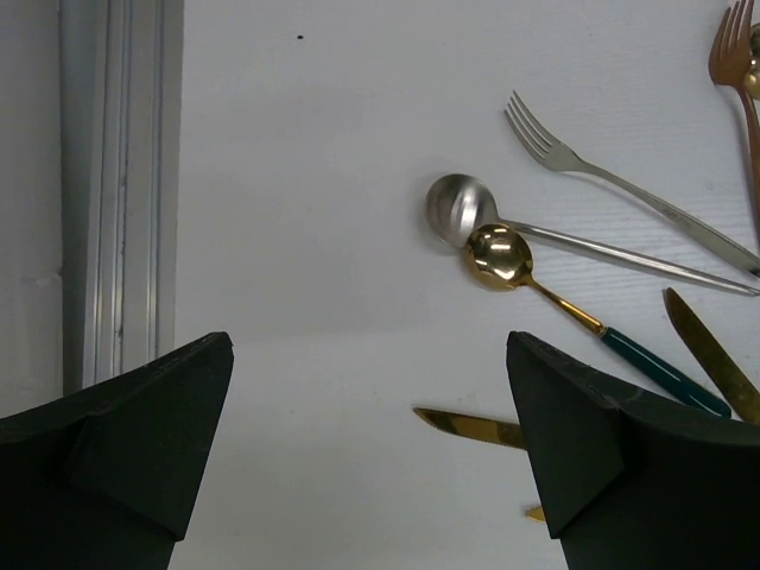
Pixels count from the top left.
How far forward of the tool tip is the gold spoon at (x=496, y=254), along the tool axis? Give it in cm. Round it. 12
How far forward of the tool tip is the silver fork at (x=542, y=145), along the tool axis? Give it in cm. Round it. 19
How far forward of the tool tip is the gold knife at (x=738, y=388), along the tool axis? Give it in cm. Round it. 5
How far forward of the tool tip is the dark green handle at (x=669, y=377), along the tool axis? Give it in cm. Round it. 5
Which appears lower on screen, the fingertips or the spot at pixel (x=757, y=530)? the spot at pixel (x=757, y=530)
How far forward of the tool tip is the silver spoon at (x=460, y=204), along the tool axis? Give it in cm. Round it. 15
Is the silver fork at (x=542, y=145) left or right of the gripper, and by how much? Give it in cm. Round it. 11 right
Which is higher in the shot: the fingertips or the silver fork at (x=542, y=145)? the silver fork at (x=542, y=145)
